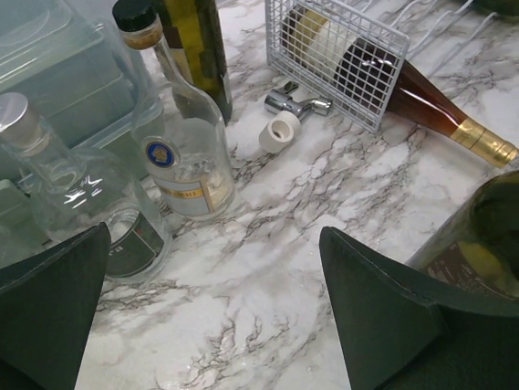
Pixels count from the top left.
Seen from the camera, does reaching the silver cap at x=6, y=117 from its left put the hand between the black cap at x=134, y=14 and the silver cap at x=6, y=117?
No
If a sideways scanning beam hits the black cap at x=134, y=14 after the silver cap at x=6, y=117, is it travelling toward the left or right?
Right
